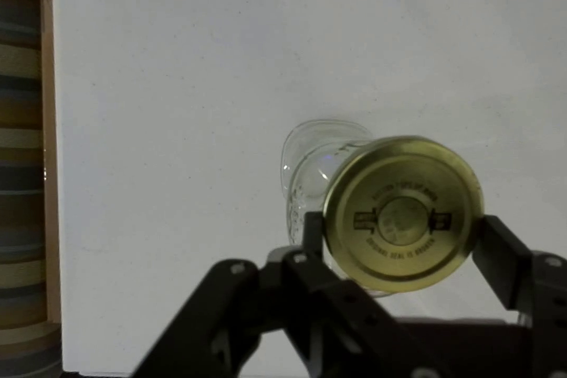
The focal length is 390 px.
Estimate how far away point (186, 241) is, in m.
0.345
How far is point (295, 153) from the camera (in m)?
0.329
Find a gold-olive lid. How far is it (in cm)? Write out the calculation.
Location: (404, 195)
Endpoints: (324, 218), (482, 209)
Span in pixels = √((482 − 324)² + (218 − 209)²) = 158 px
Actual span ≈ 6.5 cm
Distance from the camera = focal length × actual span ÷ span in pixels = 390 × 6.5 ÷ 158 = 16.0 cm
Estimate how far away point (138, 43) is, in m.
0.298
